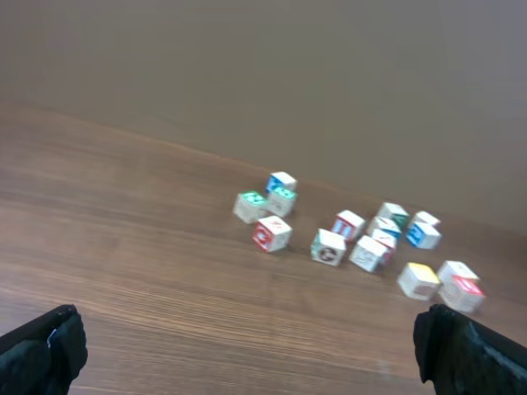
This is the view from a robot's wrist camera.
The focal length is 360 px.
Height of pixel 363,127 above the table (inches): 4.5
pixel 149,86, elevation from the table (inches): 3.2
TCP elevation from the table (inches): 6.9
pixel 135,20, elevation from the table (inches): 6.7
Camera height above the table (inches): 9.8
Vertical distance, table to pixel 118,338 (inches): 0.0
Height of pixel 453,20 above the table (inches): 12.0
